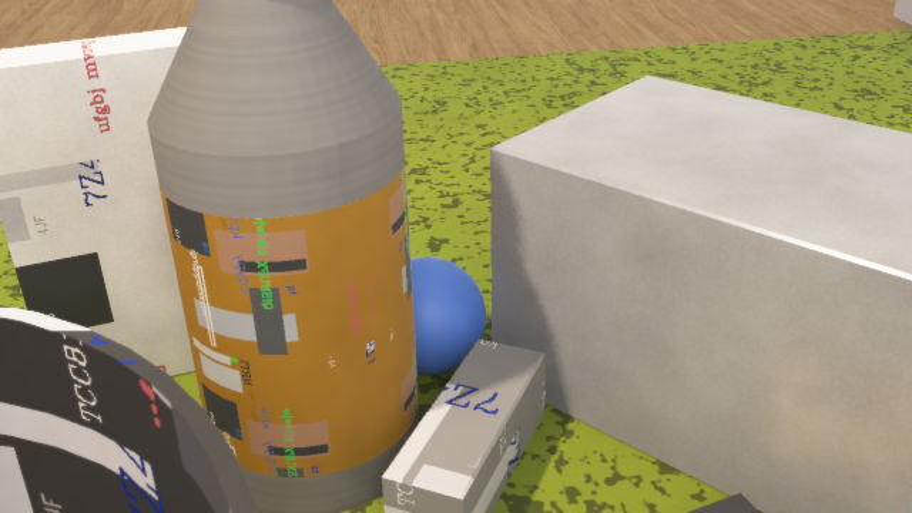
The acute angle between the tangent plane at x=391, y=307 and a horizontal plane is 90 deg.
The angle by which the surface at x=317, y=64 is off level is 59 deg.
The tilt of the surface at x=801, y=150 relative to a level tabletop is 0 deg.
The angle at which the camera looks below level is 29 deg.
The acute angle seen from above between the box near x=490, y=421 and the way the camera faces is 23 deg.
